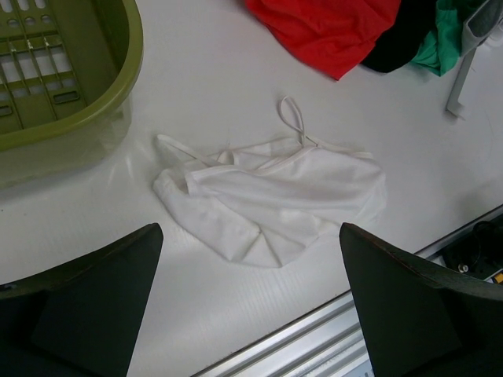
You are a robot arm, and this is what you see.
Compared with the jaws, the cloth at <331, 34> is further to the right in the image.
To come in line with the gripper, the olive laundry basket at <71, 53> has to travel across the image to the right.
